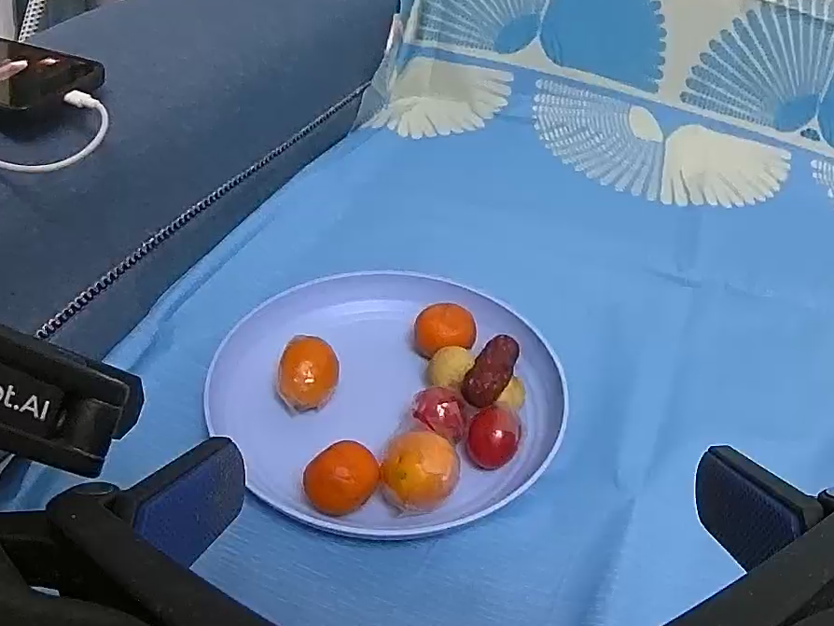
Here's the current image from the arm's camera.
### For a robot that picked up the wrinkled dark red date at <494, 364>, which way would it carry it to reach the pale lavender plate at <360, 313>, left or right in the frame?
left

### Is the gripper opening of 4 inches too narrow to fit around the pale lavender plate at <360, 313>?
yes

